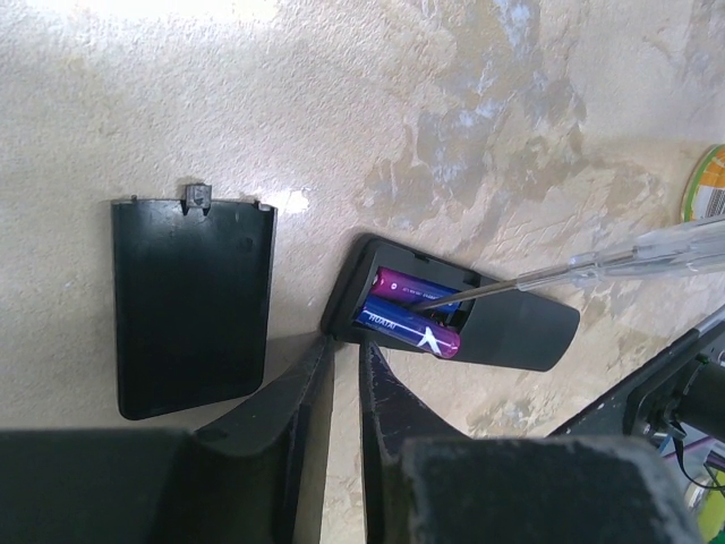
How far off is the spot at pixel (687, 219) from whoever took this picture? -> Somewhere near 11.6 inches.
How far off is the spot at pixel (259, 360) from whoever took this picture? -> Somewhere near 5.2 inches.
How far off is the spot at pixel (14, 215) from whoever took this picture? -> Somewhere near 3.5 inches.
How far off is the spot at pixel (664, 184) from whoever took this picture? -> Somewhere near 10.7 inches.
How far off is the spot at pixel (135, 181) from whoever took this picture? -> Somewhere near 4.0 inches.
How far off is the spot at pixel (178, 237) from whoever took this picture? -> Somewhere near 4.2 inches.
